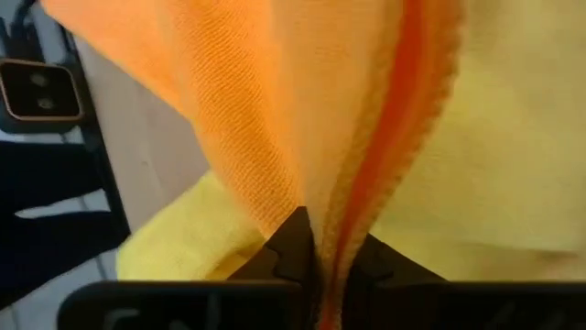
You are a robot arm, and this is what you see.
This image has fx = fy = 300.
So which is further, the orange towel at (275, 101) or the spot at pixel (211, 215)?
The spot at pixel (211, 215).
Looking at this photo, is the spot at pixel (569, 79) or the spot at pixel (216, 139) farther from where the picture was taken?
The spot at pixel (216, 139).
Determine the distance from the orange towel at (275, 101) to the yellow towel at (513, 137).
Around 9.1 cm.
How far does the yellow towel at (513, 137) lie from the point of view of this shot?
Around 9.9 cm.
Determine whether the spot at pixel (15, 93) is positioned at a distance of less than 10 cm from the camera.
No.
